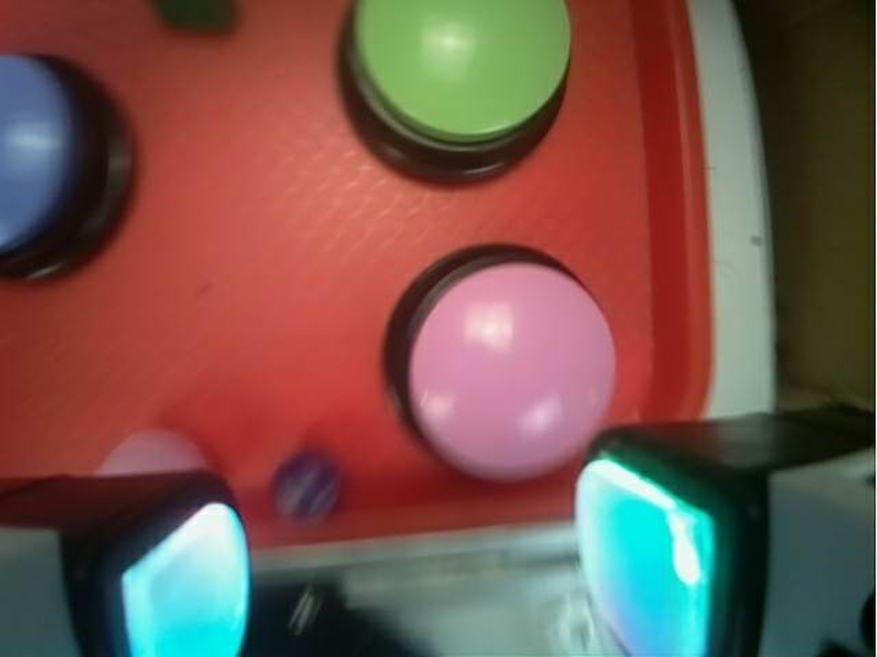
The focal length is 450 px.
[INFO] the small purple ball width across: 24 millimeters
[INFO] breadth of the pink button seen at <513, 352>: 68 millimeters
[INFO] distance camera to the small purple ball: 164 millimeters
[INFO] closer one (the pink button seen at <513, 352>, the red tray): the pink button
